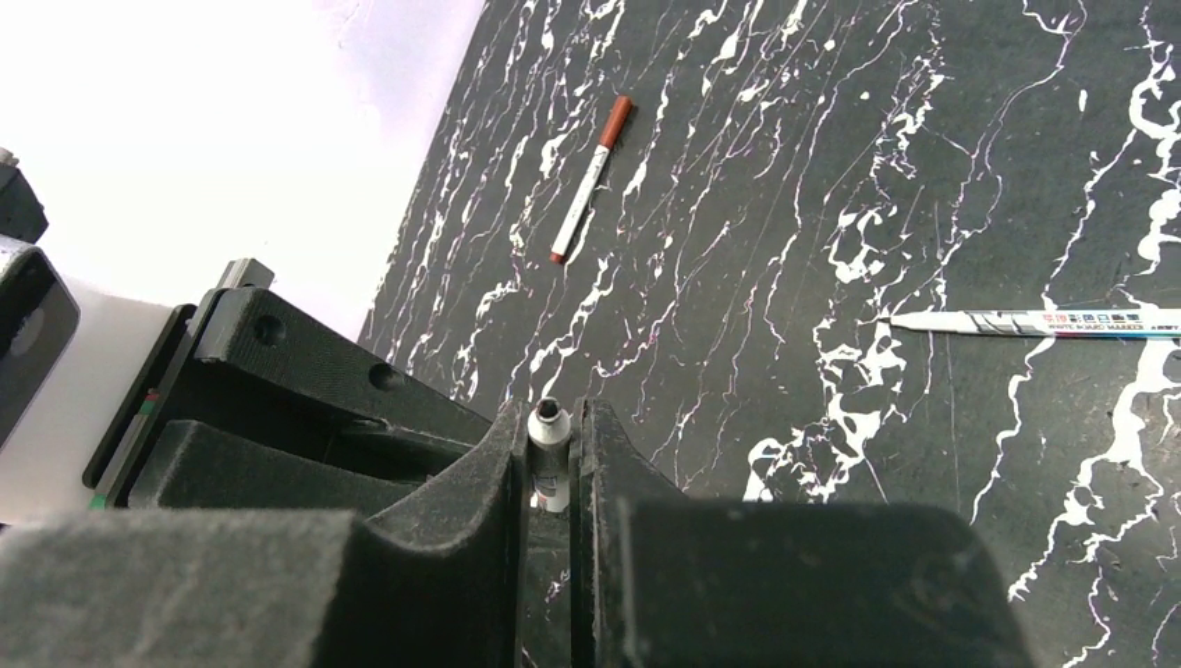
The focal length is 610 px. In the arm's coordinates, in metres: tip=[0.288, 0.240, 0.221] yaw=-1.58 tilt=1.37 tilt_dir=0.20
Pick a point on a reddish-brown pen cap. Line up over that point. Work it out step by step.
Reddish-brown pen cap: pixel (621, 110)
Going straight down, the gripper lands at: (880, 493)
Offset right in the picture ≈ -0.131 m
Offset up in the picture ≈ 0.309 m
Picture right, in the arm's axes = (cos(yaw), sin(yaw)) = (cos(-1.58), sin(-1.58)) = (-0.009, -1.000)
Picture up, in the arm's axes = (-sin(yaw), cos(yaw)) = (1.000, -0.009)
Move = offset right × picture right + offset up × picture up = -0.131 × (-0.009, -1.000) + 0.309 × (1.000, -0.009) = (0.310, 0.128) m
Target = tip + move = (0.288, 0.240) + (0.310, 0.128) = (0.598, 0.368) m
Distance to move = √(0.310² + 0.128²) = 0.335 m
Lined up to begin with (within 0.02 m)? 0.335 ≥ 0.02, so no
